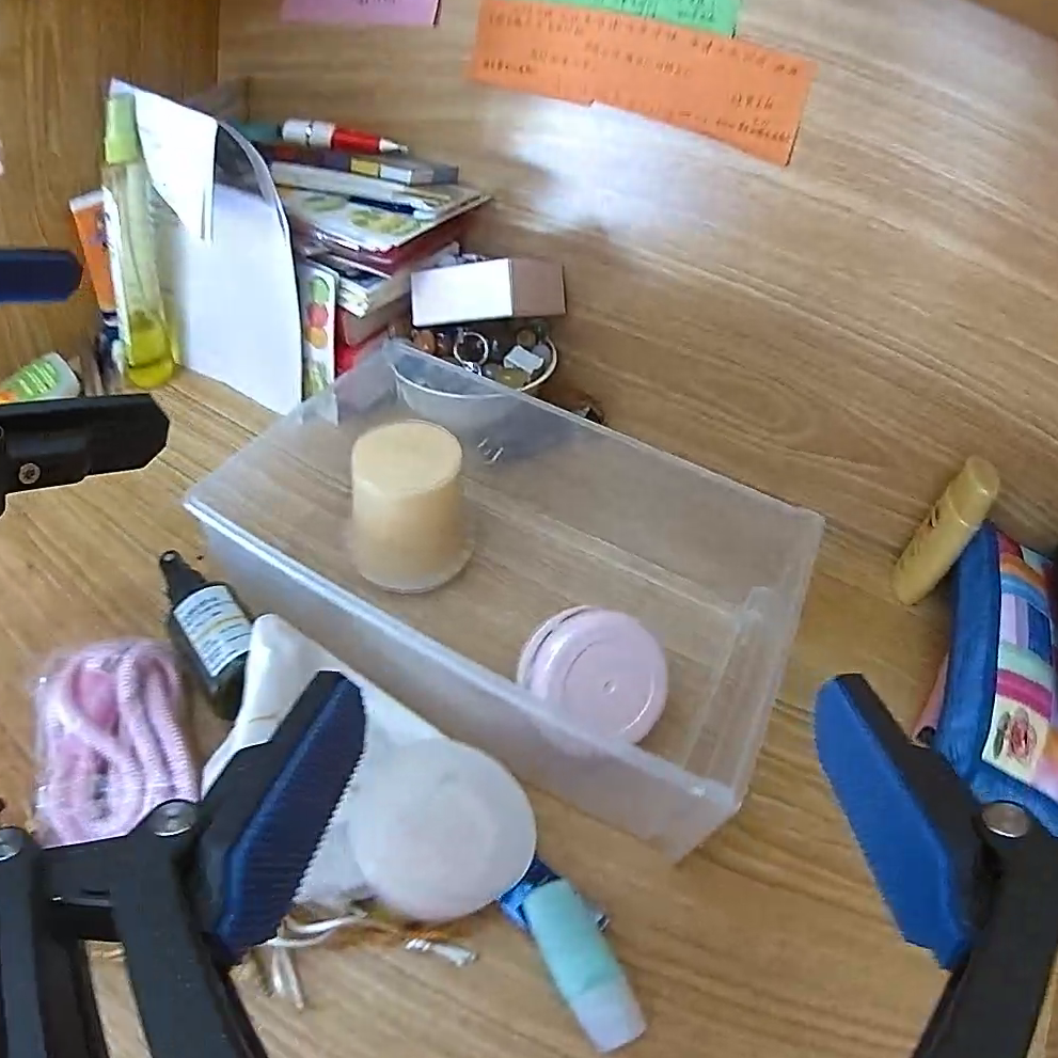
- If the cream candle drifted to the left in the image and the yellow bottle at (967, 499) didn't move, would the two get closer horizontally?
= no
- If columns are counted from the image's right edge, is the cream candle's column number minus the yellow bottle at (967, 499)'s negative or positive?
= positive
